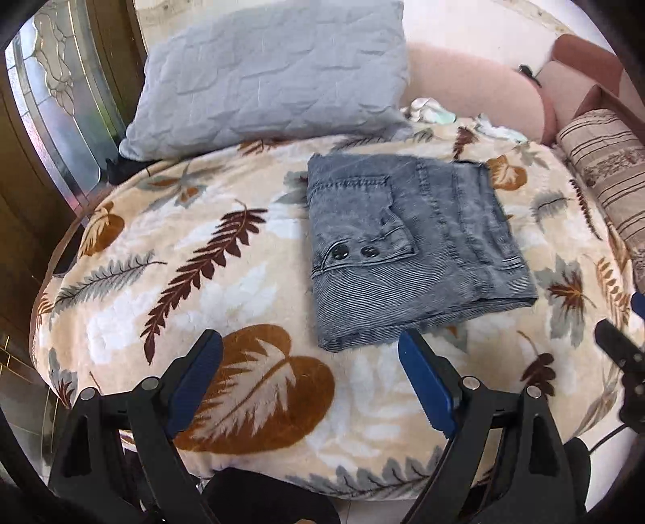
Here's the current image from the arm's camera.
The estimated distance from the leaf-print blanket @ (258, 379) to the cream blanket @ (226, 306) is 0.078 m.
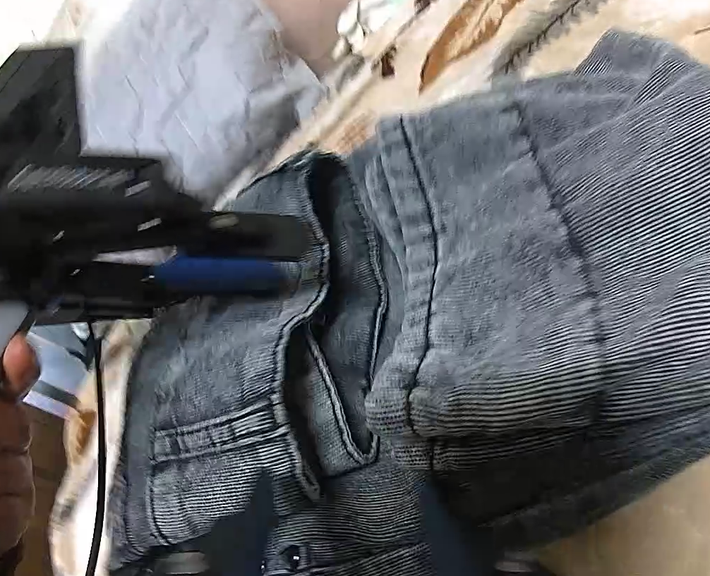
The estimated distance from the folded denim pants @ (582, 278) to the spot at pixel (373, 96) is 0.343 m.
